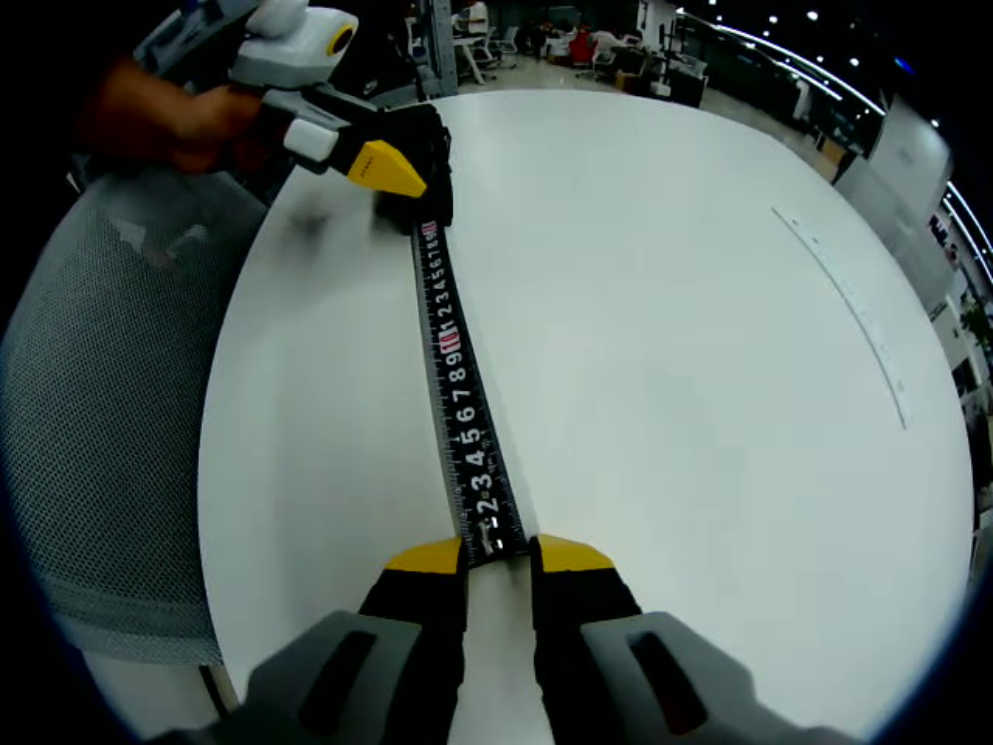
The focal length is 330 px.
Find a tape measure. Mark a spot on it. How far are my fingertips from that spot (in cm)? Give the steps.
Where the fingertips would meet: at (511, 533), depth ≈ 12.5 cm
Tape measure: at (477, 481), depth ≈ 12.4 cm
Forward = object depth - fingertip depth = 12.4 - 12.5 = -0.1 cm
Right of the fingertips ≈ -1.4 cm
Down from the fingertips ≈ -2.4 cm
Distance = sqrt(forward^2 + right^2 + down^2) = sqrt((-0.1)^2 + (-1.4)^2 + (-2.4)^2) = 2.8 cm
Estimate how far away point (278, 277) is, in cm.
21.0
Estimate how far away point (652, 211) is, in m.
0.228
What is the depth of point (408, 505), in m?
0.135
